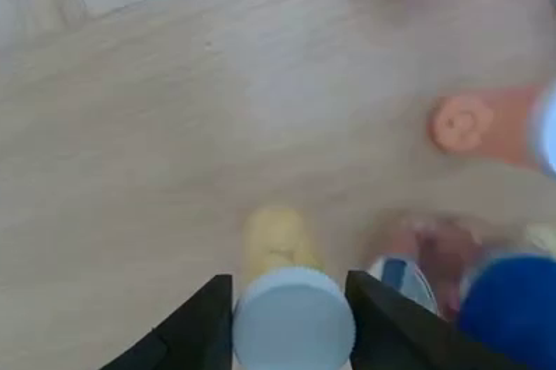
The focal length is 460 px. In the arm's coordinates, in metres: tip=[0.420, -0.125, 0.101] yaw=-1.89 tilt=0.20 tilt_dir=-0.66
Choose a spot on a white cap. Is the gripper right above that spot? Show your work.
White cap: pixel (294, 328)
Spot straight below the gripper: (286, 292)
Offset right in the image ~ -0.002 m
Offset up in the image ~ -0.001 m
Image right, in the arm's axes = (cos(yaw), sin(yaw)) = (cos(-1.89), sin(-1.89)) = (-0.314, -0.949)
Image up, in the arm's axes = (-sin(yaw), cos(yaw)) = (0.949, -0.314)
Move = offset right * image right + offset up * image up = -0.002 * (-0.314, -0.949) + (-0.001) * (0.949, -0.314) = (0.000, 0.002) m
Target = tip + move = (0.420, -0.125) + (0.000, 0.002) = (0.420, -0.123) m
Distance to move = sqrt(0.000**2 + 0.002**2) = 0.002 m
Lined up (within 0.02 m)? 0.002 < 0.02, so yes
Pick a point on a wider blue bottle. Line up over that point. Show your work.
Wider blue bottle: pixel (528, 310)
Spot straight below the gripper: (286, 292)
Offset right in the image ~ 0.053 m
Offset up in the image ~ -0.001 m
Image right, in the arm's axes = (cos(yaw), sin(yaw)) = (cos(-1.89), sin(-1.89)) = (-0.314, -0.949)
Image up, in the arm's axes = (-sin(yaw), cos(yaw)) = (0.949, -0.314)
Move = offset right * image right + offset up * image up = 0.053 * (-0.314, -0.949) + (-0.001) * (0.949, -0.314) = (-0.018, -0.050) m
Target = tip + move = (0.420, -0.125) + (-0.018, -0.050) = (0.402, -0.175) m
Distance to move = sqrt((-0.018)**2 + (-0.050)**2) = 0.053 m
Already lined up (within 0.02 m)? 0.053 >= 0.02, so no
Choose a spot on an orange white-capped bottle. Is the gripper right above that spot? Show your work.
Orange white-capped bottle: pixel (545, 122)
Spot straight below the gripper: (286, 292)
Offset right in the image ~ 0.059 m
Offset up in the image ~ 0.041 m
Image right, in the arm's axes = (cos(yaw), sin(yaw)) = (cos(-1.89), sin(-1.89)) = (-0.314, -0.949)
Image up, in the arm's axes = (-sin(yaw), cos(yaw)) = (0.949, -0.314)
Move = offset right * image right + offset up * image up = 0.059 * (-0.314, -0.949) + 0.041 * (0.949, -0.314) = (0.020, -0.069) m
Target = tip + move = (0.420, -0.125) + (0.020, -0.069) = (0.440, -0.194) m
Distance to move = sqrt(0.020**2 + (-0.069)**2) = 0.072 m
Lined up (within 0.02 m)? 0.072 >= 0.02, so no
